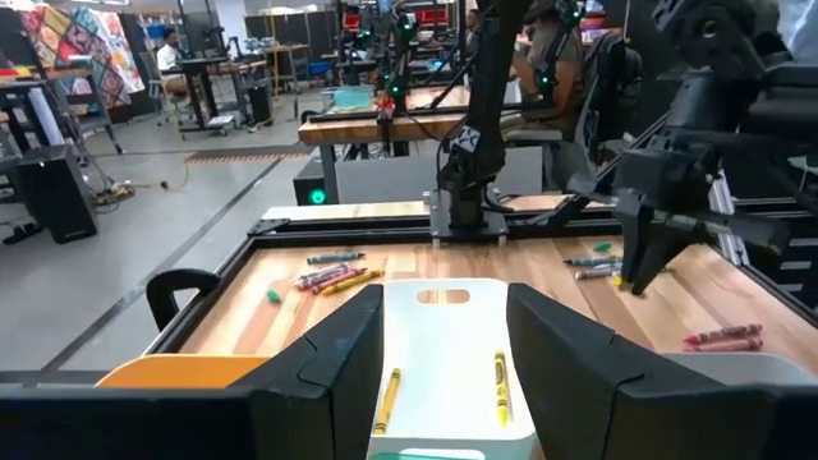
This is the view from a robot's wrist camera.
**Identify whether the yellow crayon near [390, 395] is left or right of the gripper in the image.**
left

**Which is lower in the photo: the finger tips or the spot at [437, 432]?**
the spot at [437, 432]

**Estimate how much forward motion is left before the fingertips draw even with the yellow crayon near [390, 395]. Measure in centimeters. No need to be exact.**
roughly 23 centimeters

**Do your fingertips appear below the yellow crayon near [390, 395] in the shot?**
no

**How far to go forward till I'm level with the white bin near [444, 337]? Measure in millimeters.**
roughly 297 millimeters

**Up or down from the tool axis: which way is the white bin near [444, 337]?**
down

